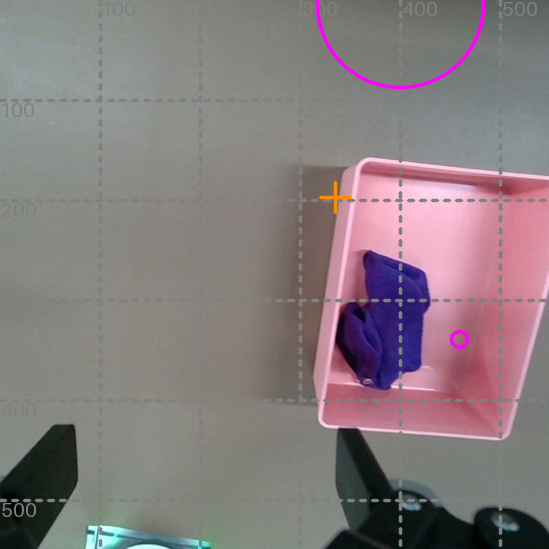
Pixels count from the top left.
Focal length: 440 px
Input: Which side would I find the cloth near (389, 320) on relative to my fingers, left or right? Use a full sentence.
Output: Relative to my fingers, the cloth near (389, 320) is on my right.
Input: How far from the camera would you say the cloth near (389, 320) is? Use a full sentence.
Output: The cloth near (389, 320) sits 55.6 cm from the camera.
